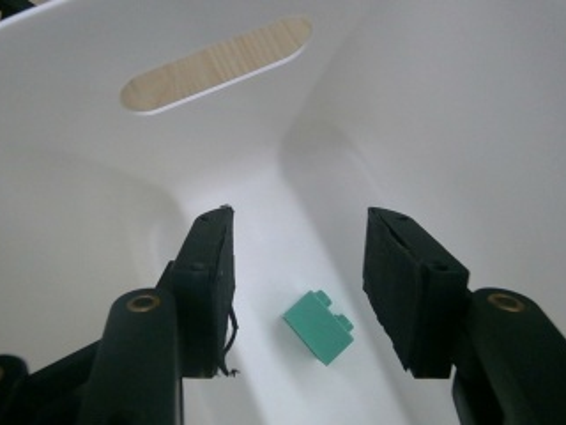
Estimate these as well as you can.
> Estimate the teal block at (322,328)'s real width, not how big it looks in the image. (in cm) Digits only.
2.0
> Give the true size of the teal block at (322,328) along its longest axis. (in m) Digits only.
0.030
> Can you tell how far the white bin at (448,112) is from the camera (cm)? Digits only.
16.5
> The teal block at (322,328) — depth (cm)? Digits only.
18.4
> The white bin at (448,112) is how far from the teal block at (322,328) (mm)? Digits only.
113
